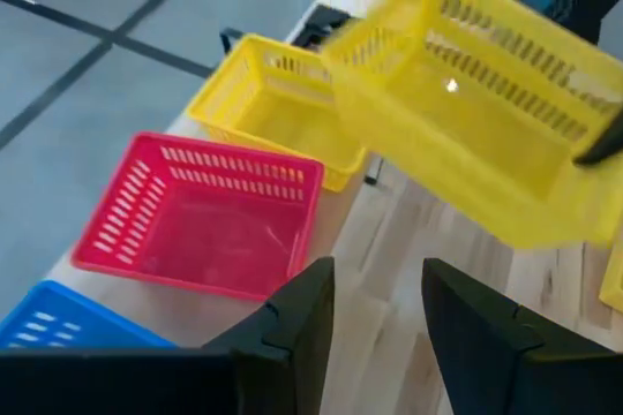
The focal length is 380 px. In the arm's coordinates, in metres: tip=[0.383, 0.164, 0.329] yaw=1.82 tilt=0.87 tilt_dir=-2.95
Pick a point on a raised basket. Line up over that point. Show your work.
Raised basket: at (500, 127)
Spot straight below the gripper: (343, 385)
Error right in the image ~ 0.104 m
Error up in the image ~ 0.149 m
Image right, in the arm's axes = (cos(yaw), sin(yaw)) = (cos(1.82), sin(1.82)) = (-0.247, 0.969)
Image up, in the arm's axes = (-sin(yaw), cos(yaw)) = (-0.969, -0.247)
Move = error right * image right + error up * image up = 0.104 * (-0.247, 0.969) + 0.149 * (-0.969, -0.247) = (-0.170, 0.064) m
Target = tip + move = (0.383, 0.164) + (-0.170, 0.064) = (0.213, 0.228) m
Distance to move = sqrt((-0.170)**2 + 0.064**2) = 0.182 m
Lined up to begin with (within 0.02 m)? 0.182 >= 0.02, so no
